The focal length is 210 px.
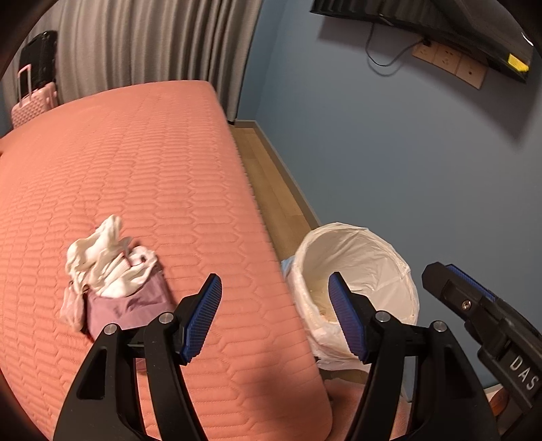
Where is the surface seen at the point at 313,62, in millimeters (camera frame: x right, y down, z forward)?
(197, -812, 826)

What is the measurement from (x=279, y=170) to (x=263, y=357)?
3.980ft

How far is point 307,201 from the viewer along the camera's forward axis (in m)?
1.103

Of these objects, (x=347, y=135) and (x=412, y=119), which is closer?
(x=412, y=119)

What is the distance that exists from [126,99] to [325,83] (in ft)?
2.967

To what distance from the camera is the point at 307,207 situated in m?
1.096

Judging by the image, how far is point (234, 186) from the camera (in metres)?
0.405

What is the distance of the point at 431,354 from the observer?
49 mm

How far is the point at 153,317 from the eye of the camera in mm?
169

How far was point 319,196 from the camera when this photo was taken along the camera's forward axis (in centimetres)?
100.5

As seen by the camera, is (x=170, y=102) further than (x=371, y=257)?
Yes

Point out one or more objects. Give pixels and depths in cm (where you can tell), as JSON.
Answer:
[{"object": "pink quilted bed", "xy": [152, 163], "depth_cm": 38.8}, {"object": "pink suitcase", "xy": [31, 101]}, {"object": "black suitcase", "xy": [39, 58]}]

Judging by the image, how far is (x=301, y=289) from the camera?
0.273 metres

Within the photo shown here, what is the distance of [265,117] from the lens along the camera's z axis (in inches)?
57.28

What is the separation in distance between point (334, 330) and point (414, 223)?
495mm

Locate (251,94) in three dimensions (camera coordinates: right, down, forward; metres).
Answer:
(-0.192, -1.027, 1.453)

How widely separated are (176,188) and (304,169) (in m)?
0.838

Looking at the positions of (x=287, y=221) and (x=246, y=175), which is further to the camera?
(x=287, y=221)
